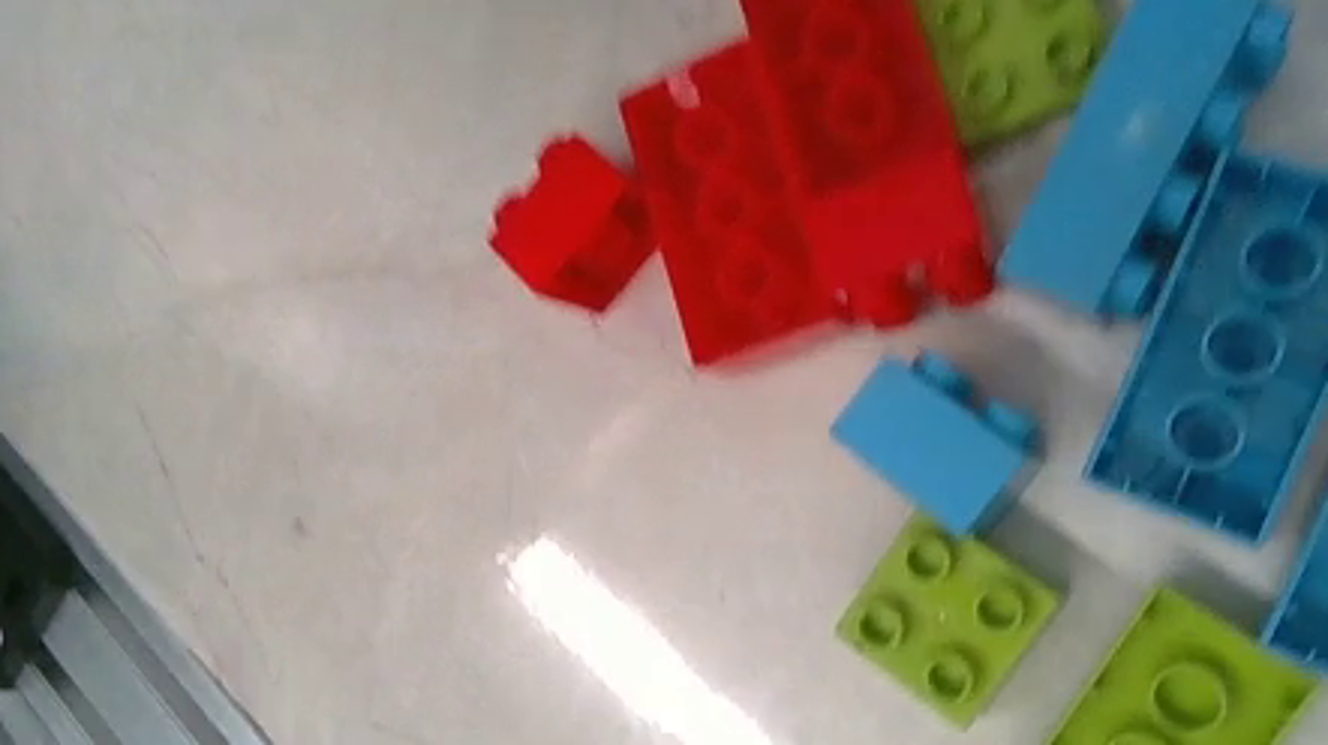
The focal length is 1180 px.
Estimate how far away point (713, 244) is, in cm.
24.9
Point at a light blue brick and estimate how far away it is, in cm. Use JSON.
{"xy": [1287, 256], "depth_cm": 20.3}
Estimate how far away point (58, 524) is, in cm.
36.6
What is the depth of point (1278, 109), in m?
0.221
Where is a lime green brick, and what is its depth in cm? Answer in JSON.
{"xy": [1008, 1], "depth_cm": 23.5}
